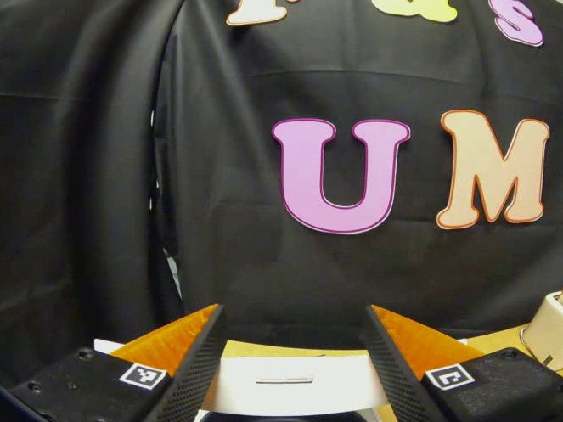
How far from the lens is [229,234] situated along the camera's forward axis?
674mm

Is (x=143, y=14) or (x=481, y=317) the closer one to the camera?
(x=143, y=14)

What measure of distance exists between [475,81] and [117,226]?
0.954 metres

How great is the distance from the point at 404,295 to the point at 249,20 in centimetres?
97.9

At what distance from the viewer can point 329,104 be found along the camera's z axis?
0.603 metres

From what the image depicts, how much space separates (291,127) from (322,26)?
1.111ft

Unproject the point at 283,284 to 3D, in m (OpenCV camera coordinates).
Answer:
(0.003, 0.224, 0.707)

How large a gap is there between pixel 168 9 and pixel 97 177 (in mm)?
578

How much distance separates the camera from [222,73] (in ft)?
2.065

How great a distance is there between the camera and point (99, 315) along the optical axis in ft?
1.586

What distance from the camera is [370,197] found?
24.25 inches

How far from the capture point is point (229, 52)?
628 millimetres

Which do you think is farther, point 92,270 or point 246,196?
point 246,196

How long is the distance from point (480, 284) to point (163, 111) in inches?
39.19

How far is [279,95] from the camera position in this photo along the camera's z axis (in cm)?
63.0

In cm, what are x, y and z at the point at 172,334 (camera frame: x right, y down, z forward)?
(-5.4, 7.0, 11.4)

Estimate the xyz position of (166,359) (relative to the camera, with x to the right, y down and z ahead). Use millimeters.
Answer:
(-48, 71, 90)

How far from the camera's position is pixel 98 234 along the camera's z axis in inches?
19.54

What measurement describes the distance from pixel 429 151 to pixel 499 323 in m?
0.647

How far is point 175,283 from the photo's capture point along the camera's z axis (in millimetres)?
703
